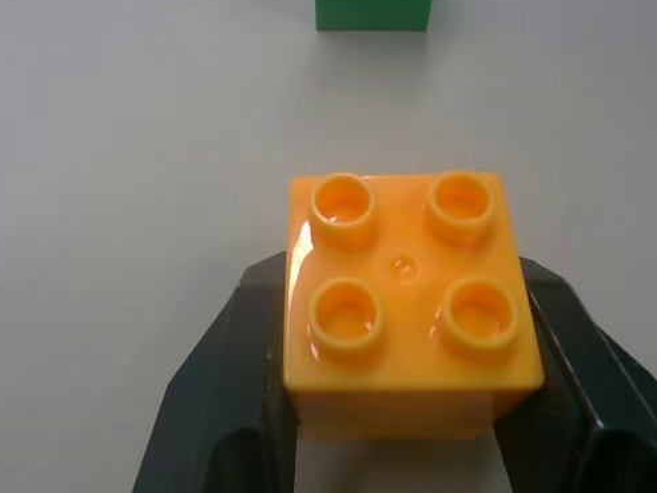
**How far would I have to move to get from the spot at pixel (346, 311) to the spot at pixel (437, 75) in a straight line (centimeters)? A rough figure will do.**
Around 9 cm

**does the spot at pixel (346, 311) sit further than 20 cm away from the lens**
No

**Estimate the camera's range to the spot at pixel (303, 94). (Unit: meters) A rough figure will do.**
Around 0.14 m

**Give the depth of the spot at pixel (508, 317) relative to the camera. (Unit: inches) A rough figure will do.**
Around 3 in

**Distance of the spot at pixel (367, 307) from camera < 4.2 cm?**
No

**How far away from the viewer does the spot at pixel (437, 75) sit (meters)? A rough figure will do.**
Around 0.14 m

